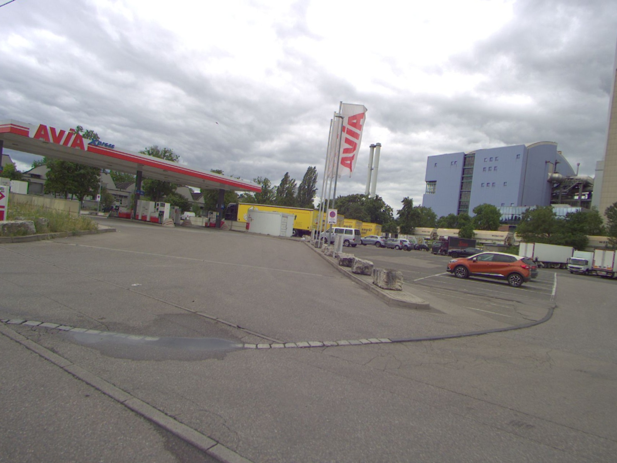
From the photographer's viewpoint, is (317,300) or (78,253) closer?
(317,300)

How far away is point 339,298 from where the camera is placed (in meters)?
8.79

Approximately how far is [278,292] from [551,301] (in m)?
12.2

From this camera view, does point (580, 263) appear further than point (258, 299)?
Yes

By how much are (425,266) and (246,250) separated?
41.2 feet

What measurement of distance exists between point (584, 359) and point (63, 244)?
1383 centimetres

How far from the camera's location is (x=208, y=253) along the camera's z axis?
15.9 meters

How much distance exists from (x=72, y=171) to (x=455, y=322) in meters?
78.3

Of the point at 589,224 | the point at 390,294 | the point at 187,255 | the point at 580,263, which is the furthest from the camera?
the point at 589,224

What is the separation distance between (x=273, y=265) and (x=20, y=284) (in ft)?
28.9

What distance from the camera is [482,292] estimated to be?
15.5 meters

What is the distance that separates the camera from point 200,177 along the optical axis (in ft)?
119

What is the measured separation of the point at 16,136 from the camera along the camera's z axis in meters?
25.8

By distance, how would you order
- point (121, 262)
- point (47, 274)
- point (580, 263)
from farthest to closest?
point (580, 263), point (121, 262), point (47, 274)

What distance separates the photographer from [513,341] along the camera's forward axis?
250 inches

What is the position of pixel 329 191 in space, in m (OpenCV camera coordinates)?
(1.52, -2.69, 26.60)

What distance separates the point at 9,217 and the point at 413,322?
591 inches

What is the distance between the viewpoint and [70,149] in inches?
1135

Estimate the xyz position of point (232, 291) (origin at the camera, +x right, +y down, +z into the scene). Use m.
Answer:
(-1.65, 1.25, 8.31)

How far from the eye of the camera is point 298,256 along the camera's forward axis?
21.1 m

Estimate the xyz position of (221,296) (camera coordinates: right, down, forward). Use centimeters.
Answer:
(-171, 124, 757)

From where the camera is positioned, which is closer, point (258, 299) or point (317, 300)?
point (258, 299)

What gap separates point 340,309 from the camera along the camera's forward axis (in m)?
7.53
